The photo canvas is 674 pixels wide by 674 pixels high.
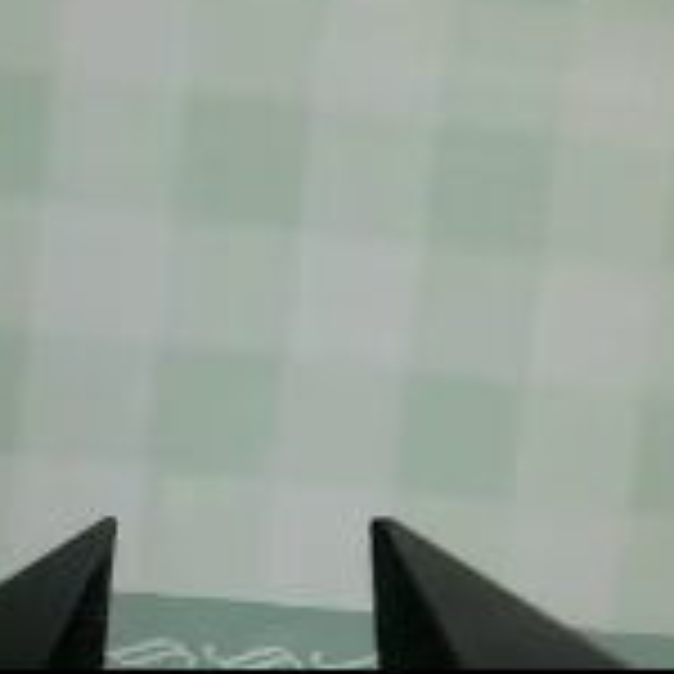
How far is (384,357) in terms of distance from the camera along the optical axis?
0.347 meters

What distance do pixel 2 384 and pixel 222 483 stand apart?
0.258 ft

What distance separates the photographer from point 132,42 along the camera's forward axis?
325 millimetres

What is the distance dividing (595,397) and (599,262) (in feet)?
0.151

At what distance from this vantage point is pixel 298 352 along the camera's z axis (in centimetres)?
34.1

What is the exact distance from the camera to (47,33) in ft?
1.050

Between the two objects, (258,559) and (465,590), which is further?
(258,559)

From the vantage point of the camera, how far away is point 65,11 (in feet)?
1.051

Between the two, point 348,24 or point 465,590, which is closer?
point 465,590

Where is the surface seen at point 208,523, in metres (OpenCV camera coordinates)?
(-0.042, 0.062, 0.337)

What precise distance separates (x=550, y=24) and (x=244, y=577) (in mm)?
210

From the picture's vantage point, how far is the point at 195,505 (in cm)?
33.6

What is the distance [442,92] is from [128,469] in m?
0.162

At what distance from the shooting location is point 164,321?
33.2cm

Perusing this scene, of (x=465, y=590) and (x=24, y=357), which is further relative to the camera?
(x=24, y=357)

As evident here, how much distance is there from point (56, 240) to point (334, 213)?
3.59 inches

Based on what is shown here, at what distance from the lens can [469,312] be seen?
0.352 m

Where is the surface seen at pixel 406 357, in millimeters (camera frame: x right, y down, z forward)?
(23, 7, 349)

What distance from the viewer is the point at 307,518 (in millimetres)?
344

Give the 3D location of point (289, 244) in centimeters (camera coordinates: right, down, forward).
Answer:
(-1.6, -3.0, 33.9)

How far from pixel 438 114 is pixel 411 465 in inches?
4.61
